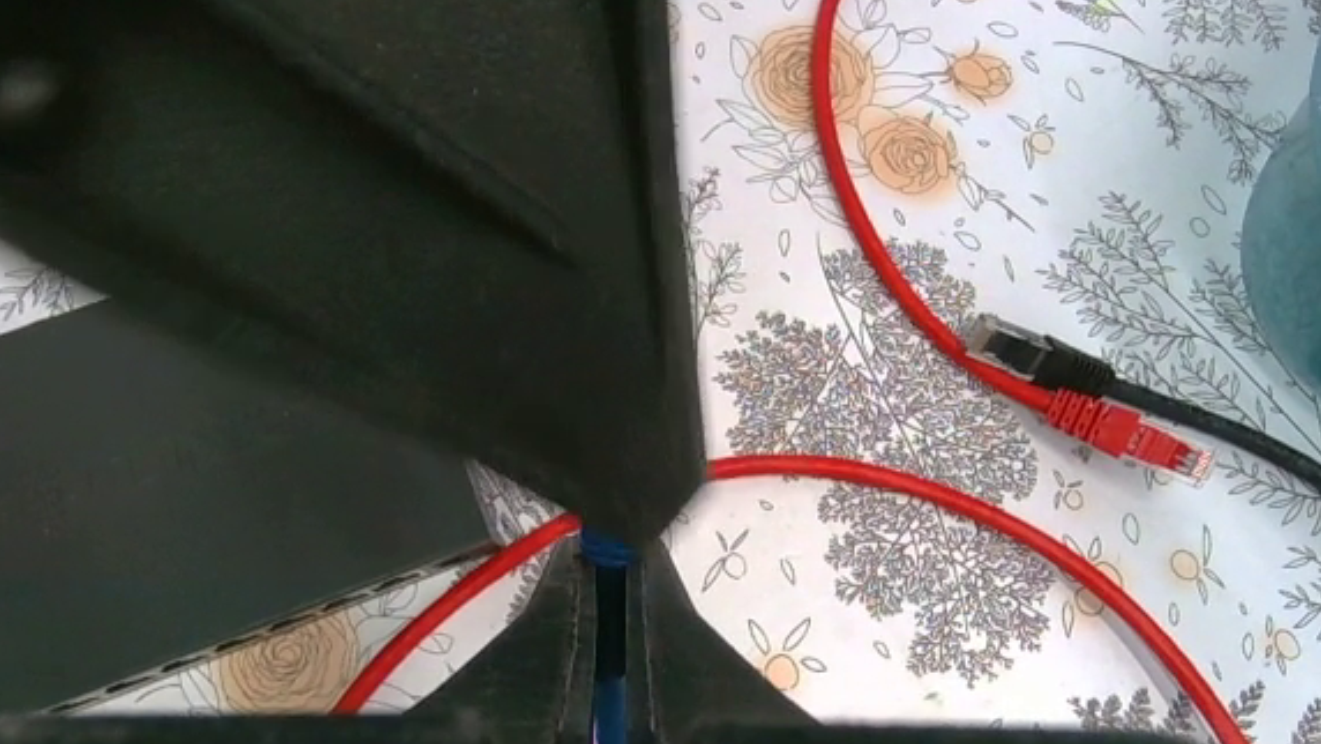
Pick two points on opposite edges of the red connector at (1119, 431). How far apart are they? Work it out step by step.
True size ≈ 4.4 cm
Endpoints: (1049, 408), (1211, 461)
Size in pixels = √((1211 − 1049)² + (461 − 408)²) = 170 px
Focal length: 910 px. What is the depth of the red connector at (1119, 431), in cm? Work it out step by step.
Depth = focal length × true size ÷ size in pixels = 910 × 4.4 ÷ 170 = 23.6 cm
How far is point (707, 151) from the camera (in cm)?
28.5
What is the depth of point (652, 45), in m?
0.07
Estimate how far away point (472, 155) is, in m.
0.07
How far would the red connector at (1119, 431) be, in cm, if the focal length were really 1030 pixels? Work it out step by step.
Depth = focal length × true size ÷ size in pixels = 1030 × 4.4 ÷ 170 = 26.7 cm
